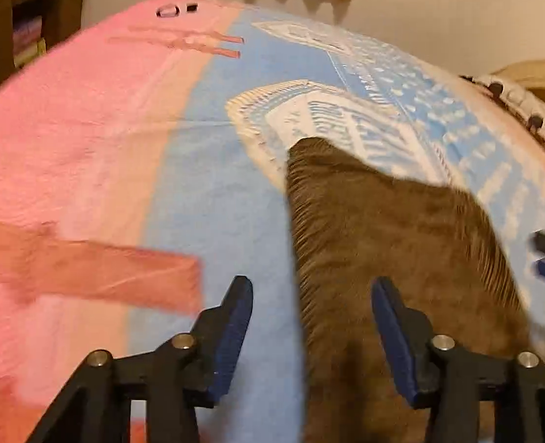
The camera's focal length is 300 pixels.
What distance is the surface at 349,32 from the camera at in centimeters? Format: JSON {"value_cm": 103.9}
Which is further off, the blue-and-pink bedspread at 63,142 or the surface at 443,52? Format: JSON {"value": "surface at 443,52"}
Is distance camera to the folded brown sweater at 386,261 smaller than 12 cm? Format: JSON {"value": false}
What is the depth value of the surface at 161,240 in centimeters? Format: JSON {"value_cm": 20.7}
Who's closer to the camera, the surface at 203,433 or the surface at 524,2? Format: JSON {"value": "surface at 203,433"}
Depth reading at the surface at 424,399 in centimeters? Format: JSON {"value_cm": 6.0}
